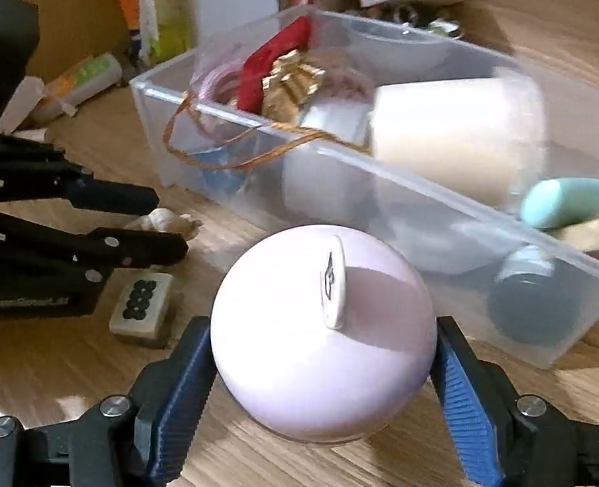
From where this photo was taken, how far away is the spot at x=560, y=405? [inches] The depth is 5.7 inches.
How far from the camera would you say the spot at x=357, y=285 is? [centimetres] 10.0 centimetres, roughly.
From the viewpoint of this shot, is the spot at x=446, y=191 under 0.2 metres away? yes
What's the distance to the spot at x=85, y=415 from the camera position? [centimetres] The camera is 7.2 centimetres from the spot at x=85, y=415.
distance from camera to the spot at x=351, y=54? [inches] The camera is 11.3 inches from the spot at x=351, y=54.
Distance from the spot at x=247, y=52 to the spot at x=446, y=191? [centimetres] Around 17.0 centimetres, point to point.
